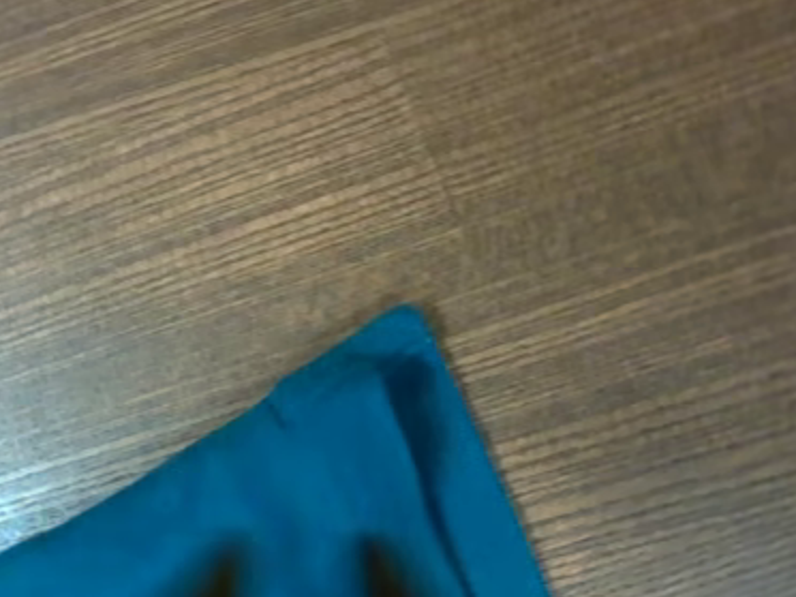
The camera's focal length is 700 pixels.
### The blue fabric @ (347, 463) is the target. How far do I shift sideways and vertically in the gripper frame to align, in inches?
right: 0.3; down: 1.3

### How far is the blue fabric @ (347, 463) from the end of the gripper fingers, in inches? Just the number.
2.9

